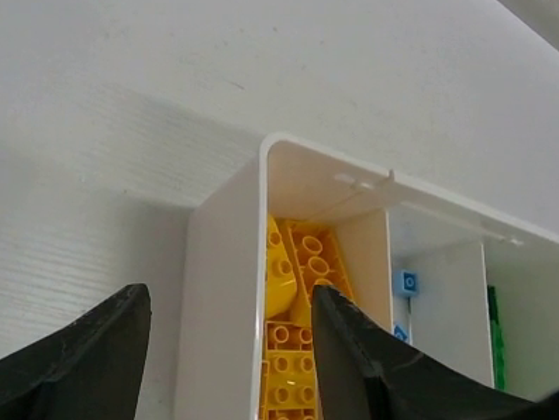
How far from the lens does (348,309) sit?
121 millimetres

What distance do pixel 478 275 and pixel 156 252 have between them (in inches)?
7.96

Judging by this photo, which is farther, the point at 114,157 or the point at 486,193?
the point at 486,193

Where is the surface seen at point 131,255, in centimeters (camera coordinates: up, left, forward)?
(-2.4, 7.8, 28.7)

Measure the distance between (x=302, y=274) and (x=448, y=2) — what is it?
0.39 m

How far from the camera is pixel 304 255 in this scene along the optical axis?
1.056 ft

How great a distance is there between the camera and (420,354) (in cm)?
9.5

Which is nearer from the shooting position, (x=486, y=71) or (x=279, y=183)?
(x=279, y=183)

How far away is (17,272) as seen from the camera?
250mm

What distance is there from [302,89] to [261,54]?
39 millimetres

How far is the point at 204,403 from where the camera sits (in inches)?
9.42

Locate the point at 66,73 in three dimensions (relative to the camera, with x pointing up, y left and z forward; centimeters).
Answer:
(7.3, 11.4, 29.4)

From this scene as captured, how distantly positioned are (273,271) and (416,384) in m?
0.21

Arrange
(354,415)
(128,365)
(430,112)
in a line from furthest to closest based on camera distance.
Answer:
(430,112), (128,365), (354,415)

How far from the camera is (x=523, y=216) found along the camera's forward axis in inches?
21.13

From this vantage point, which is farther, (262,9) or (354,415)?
(262,9)

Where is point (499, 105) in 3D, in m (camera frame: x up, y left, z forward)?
(0.105, -0.221, 0.567)

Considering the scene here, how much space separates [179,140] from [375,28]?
23.2cm

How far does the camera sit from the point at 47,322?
0.25 metres

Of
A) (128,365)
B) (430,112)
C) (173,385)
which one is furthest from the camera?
(430,112)

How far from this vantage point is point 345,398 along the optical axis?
0.324 feet

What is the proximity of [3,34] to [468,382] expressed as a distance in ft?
0.93

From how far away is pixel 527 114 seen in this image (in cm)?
59.9
